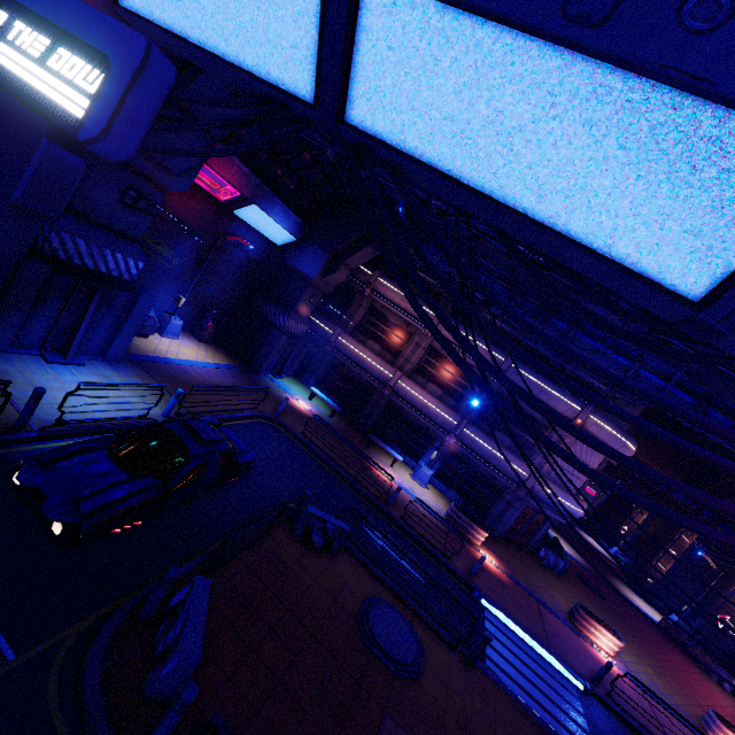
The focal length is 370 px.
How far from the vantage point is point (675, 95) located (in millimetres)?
2943

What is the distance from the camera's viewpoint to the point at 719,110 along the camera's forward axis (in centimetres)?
285

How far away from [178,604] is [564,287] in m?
15.1

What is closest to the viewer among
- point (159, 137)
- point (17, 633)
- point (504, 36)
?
point (504, 36)

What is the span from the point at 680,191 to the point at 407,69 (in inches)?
118

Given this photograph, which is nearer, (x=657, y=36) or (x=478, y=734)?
(x=657, y=36)

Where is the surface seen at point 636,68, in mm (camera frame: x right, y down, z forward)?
(2143, -2380, 2924)

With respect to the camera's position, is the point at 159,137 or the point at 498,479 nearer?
the point at 159,137

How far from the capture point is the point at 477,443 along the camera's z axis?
21719 mm

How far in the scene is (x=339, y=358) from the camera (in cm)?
2500

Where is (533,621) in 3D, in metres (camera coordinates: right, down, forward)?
(6.92, 10.60, 15.32)

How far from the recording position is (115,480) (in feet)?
24.0

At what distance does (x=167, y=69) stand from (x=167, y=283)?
17180 millimetres

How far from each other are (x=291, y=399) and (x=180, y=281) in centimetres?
842

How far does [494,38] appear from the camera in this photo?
3439mm

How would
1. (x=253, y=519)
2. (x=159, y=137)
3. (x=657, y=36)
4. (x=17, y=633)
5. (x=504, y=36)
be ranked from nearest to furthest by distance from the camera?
1. (x=657, y=36)
2. (x=504, y=36)
3. (x=17, y=633)
4. (x=253, y=519)
5. (x=159, y=137)

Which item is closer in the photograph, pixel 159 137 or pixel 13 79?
pixel 13 79

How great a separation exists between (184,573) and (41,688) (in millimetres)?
2668

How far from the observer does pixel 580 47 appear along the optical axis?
305cm

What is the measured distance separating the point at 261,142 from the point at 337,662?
10108 mm

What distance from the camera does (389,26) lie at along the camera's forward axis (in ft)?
12.8

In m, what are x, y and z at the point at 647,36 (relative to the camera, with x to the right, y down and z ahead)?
(2.22, -2.63, 2.91)

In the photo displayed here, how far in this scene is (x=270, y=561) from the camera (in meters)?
9.39
